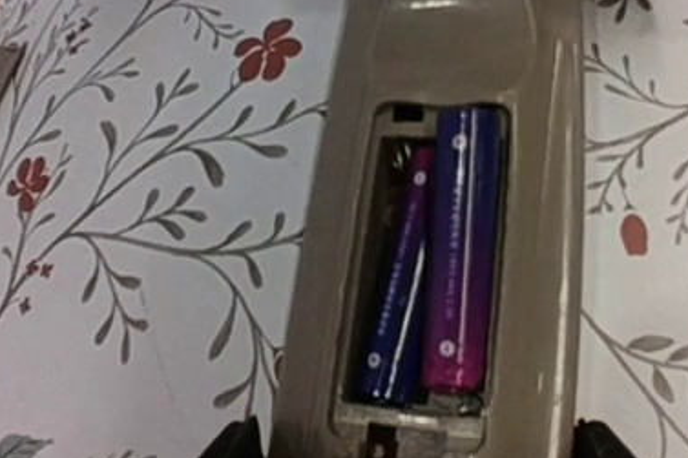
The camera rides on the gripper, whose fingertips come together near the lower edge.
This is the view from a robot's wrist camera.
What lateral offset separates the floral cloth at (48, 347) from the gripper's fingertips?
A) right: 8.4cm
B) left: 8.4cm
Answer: B
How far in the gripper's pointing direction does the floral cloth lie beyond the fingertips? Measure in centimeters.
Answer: 2.5cm
